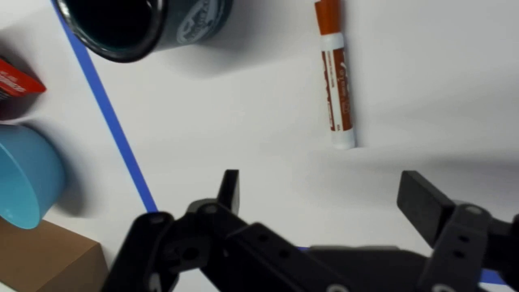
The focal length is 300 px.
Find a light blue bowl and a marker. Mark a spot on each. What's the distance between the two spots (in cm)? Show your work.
Light blue bowl: at (44, 170), depth ≈ 43.1 cm
Marker: at (337, 85), depth ≈ 23.5 cm
Offset across the image ≈ 38.3 cm
Depth offset = 43.1 - 23.5 = 19.6 cm
Total distance = √(offset across the image² + depth offset²) = √(38.3² + 19.6²) = 43.0 cm
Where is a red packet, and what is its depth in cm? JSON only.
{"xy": [18, 80], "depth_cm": 39.4}
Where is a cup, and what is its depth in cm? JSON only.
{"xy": [199, 24], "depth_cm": 22.3}
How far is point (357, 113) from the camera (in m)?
0.255
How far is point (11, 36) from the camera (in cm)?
39.6
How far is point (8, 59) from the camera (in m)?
0.419
